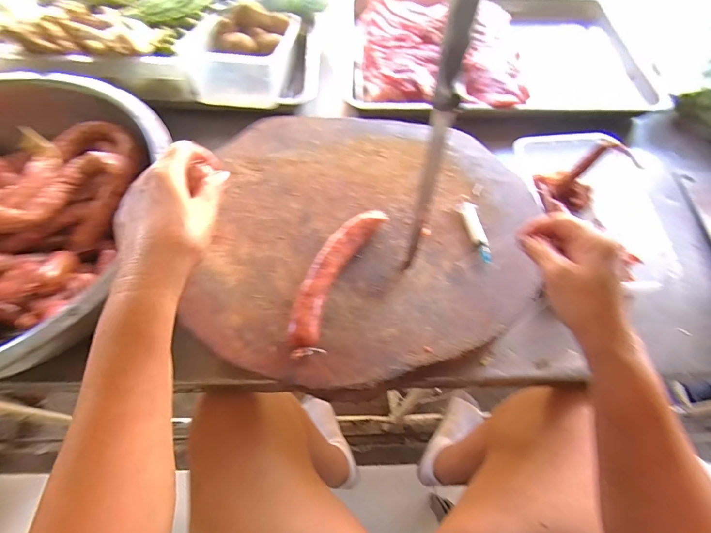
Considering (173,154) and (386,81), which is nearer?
(173,154)

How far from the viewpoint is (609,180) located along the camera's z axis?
1.968ft

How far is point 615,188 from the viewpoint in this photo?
0.599 meters

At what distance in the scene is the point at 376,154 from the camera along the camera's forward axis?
1.688ft

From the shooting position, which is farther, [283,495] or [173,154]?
[283,495]

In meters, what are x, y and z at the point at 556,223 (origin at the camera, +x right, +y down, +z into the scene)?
(0.184, -0.040, 0.339)

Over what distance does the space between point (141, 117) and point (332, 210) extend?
295 millimetres

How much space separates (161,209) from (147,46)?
1.491 feet

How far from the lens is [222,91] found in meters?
0.600

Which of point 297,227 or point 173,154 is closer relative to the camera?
point 173,154

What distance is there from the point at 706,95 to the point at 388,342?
0.748 metres

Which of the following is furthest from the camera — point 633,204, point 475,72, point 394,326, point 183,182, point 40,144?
point 475,72

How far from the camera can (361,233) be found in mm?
429

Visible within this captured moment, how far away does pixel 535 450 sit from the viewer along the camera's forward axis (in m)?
0.465

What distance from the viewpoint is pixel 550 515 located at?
1.339 ft

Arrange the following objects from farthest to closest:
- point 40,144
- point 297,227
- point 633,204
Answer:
point 633,204, point 40,144, point 297,227

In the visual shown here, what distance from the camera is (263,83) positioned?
0.591 meters

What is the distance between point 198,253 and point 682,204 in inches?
28.31

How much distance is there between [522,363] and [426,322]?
174 millimetres

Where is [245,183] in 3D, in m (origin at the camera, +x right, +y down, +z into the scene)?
(-0.144, -0.108, 0.486)

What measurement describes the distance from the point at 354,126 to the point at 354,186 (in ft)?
0.408

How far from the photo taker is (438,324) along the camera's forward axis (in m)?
0.400

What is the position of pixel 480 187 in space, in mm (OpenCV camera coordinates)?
(165, -104, 492)
